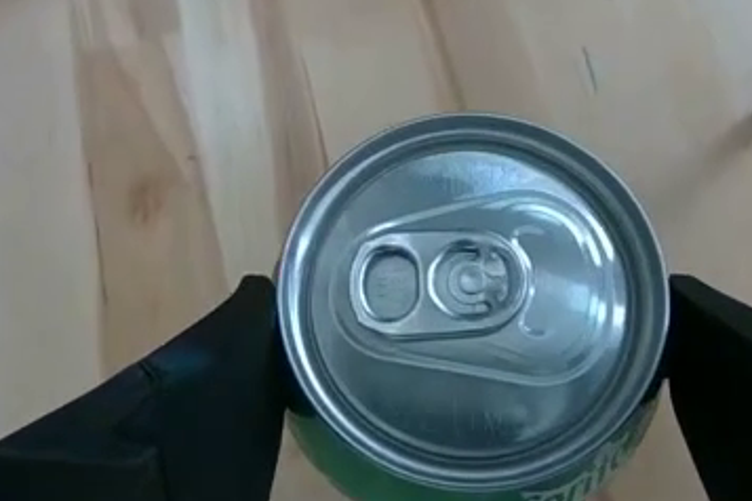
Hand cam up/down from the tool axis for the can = up
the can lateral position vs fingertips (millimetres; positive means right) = -5
